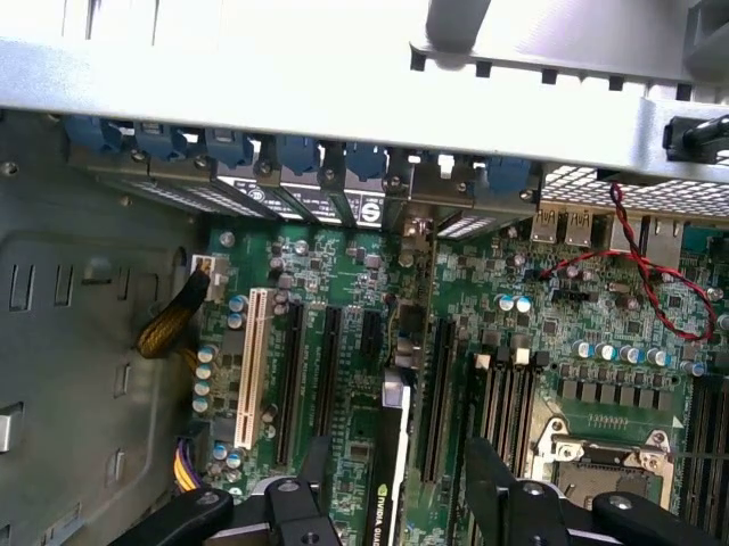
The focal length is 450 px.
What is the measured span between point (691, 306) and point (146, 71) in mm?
279

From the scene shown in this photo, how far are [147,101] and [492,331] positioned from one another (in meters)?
0.200

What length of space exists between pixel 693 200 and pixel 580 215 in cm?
5.4

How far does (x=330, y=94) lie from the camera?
97mm

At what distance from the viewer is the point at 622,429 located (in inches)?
9.69

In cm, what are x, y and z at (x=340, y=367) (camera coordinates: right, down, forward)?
(-1.3, 5.0, 25.1)

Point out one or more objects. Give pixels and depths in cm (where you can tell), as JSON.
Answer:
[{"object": "gpu", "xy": [387, 455]}, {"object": "motherboard", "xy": [570, 330], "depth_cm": 24.7}]

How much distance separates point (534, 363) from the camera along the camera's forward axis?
0.231 meters

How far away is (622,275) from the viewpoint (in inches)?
9.65

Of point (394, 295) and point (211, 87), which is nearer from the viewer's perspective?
point (211, 87)

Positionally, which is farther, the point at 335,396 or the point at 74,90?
the point at 335,396

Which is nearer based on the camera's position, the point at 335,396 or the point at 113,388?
the point at 113,388

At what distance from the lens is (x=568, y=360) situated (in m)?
0.247

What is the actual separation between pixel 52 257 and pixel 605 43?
30.1cm

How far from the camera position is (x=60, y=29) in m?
0.270

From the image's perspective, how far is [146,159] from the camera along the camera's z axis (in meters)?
0.142

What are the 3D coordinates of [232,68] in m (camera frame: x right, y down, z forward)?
(-0.029, -0.046, 0.097)

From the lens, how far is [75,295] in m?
0.157
